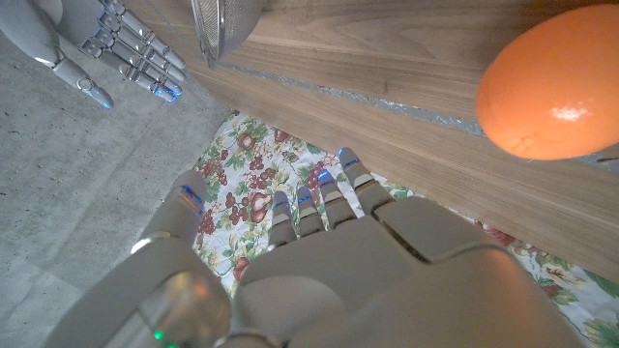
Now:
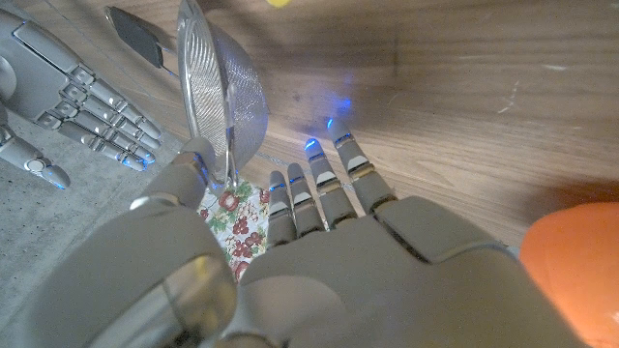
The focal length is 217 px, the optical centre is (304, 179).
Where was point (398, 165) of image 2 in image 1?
[385, 45]
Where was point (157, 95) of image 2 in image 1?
[175, 21]
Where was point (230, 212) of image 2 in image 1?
[248, 151]
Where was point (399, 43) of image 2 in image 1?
out of view
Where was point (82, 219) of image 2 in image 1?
[122, 150]
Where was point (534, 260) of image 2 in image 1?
[483, 88]
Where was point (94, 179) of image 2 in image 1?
[128, 113]
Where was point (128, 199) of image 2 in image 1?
[158, 136]
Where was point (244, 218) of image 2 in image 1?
[259, 156]
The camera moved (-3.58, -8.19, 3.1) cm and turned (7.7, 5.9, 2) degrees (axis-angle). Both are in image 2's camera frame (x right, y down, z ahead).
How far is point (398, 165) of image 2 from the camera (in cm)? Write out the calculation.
Match in image 1: (385, 45)
Lens distortion: small, but non-square pixels can throw off triangulation
Estimated depth ≈ 20.3 cm
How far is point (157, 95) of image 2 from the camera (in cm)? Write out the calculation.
Match in image 1: (175, 21)
Lens distortion: small, but non-square pixels can throw off triangulation
Estimated depth ≈ 44.7 cm
